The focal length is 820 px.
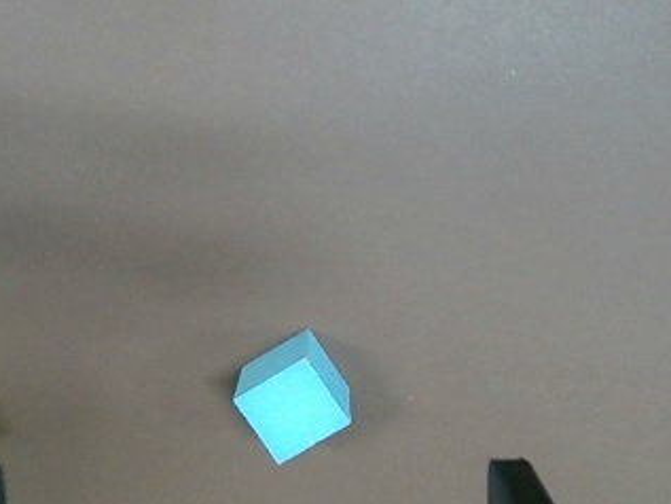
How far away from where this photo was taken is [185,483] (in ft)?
2.183

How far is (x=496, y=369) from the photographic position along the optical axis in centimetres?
64.1

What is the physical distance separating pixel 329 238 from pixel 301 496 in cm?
21.1

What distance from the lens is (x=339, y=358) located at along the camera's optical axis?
639 millimetres

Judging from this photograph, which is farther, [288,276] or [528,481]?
[288,276]

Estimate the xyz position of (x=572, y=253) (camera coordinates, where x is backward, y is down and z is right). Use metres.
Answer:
(-0.618, 0.000, 0.175)

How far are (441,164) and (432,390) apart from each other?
0.176 meters

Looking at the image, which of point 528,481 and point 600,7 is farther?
point 600,7

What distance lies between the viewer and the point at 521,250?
617mm

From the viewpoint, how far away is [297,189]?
1.983 ft

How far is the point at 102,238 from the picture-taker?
0.613 metres

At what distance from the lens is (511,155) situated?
598 mm

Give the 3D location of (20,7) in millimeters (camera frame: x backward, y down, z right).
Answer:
(-569, -176, -228)

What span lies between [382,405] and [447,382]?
0.176 ft

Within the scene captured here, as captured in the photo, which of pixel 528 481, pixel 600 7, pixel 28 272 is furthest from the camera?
pixel 28 272

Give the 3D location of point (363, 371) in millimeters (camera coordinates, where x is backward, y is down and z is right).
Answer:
(-641, 90, 21)

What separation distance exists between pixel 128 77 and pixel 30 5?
87 mm

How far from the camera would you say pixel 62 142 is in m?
0.594

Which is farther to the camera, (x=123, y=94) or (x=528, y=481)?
(x=123, y=94)

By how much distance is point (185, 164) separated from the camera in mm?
599

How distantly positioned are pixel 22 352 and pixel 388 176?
0.314 meters

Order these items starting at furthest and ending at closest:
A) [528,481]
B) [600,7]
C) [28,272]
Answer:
[28,272], [600,7], [528,481]

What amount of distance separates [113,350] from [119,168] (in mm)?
143
